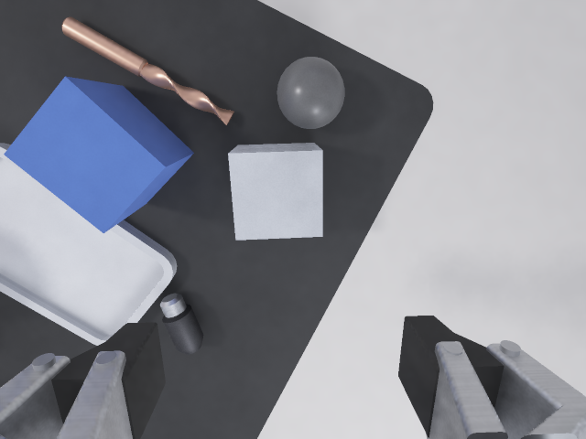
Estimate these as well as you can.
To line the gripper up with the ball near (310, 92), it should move 1.7 centimetres right and 8.5 centimetres up.
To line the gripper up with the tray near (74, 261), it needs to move 15.0 centimetres left.
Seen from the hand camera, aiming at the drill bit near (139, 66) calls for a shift up.
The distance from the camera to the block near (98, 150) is 16.1 centimetres.
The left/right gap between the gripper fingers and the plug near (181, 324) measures 7.3 centimetres left.
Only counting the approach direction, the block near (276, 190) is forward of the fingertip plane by 9.3 centimetres.
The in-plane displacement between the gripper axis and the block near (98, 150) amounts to 8.9 centimetres left and 5.6 centimetres up.
